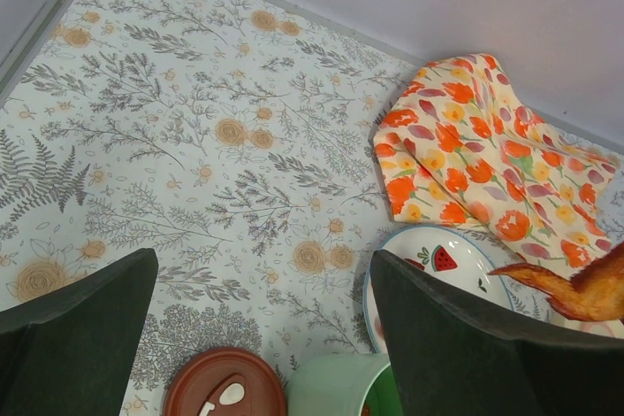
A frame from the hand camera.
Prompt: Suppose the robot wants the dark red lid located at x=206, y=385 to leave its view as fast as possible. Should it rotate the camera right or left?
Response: Right.

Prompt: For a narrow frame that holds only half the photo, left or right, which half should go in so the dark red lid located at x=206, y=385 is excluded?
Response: Right.

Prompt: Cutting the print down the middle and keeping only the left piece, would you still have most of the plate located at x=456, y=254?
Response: No.

